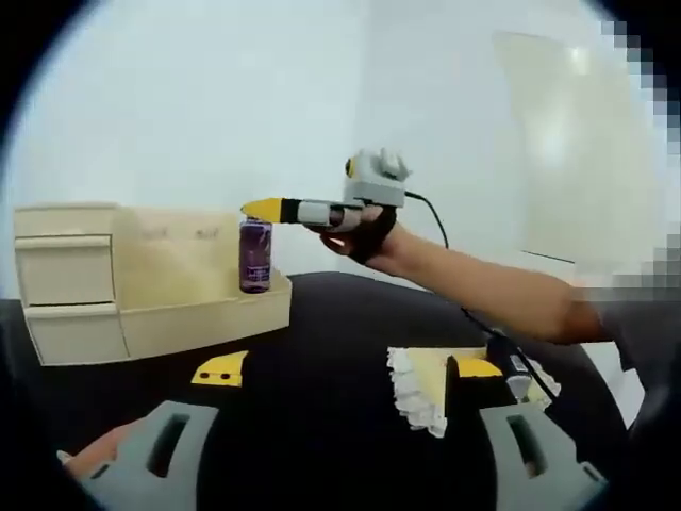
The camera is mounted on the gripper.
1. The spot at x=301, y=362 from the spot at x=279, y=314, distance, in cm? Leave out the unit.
8.2
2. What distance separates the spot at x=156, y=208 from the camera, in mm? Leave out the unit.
273
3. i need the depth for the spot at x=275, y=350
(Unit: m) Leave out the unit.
0.223
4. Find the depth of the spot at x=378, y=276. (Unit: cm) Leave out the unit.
64.9
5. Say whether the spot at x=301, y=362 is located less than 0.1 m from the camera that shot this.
no
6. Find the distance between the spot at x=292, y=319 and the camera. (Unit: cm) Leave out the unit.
31.0
